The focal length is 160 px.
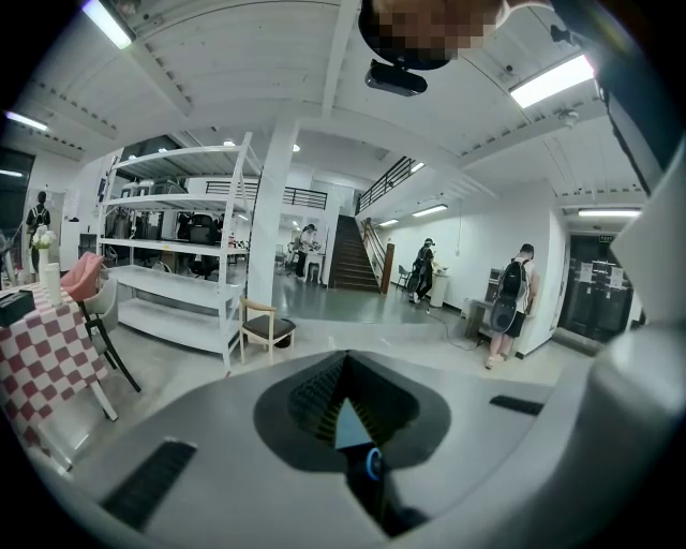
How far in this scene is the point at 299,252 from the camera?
12.454 ft

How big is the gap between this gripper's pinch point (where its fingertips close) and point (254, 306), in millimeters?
1103

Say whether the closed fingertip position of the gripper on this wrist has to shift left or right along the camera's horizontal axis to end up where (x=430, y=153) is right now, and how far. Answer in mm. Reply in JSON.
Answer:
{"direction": "right", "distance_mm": 1162}

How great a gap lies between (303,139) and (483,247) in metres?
5.978

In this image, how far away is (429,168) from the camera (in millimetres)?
2327

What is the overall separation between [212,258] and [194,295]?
45.21 inches

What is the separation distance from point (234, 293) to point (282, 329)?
23.99 inches

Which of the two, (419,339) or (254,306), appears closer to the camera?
(254,306)

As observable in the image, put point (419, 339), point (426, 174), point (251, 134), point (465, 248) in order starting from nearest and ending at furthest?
point (251, 134) → point (419, 339) → point (426, 174) → point (465, 248)

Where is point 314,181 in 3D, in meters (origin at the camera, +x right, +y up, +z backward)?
(-1.174, 3.718, -5.991)

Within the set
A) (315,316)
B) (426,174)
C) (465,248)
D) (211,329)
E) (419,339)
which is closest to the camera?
(211,329)

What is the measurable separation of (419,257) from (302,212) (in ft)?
15.285

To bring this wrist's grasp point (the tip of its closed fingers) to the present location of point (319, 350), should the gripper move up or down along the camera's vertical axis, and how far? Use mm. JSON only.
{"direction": "down", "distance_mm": 806}

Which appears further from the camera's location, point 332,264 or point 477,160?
point 332,264

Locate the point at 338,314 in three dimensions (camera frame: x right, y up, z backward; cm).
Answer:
(-6.9, -55.9, -208.6)

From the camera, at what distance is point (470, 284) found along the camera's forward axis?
8.840ft

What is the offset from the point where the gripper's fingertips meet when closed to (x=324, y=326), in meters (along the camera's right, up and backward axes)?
(-0.233, -0.582, -1.717)

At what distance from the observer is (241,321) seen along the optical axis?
118.5 cm

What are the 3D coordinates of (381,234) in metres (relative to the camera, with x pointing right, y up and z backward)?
(1.269, 1.296, -5.249)

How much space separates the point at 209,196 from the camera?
0.942 metres

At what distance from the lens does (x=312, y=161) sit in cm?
541.0

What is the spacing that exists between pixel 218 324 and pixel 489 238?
4.314 metres

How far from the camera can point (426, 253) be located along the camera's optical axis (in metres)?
3.190

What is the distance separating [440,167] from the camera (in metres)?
1.849

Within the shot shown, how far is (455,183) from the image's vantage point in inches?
97.84

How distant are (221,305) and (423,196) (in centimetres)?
398.1

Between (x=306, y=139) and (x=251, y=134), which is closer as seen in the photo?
(x=251, y=134)
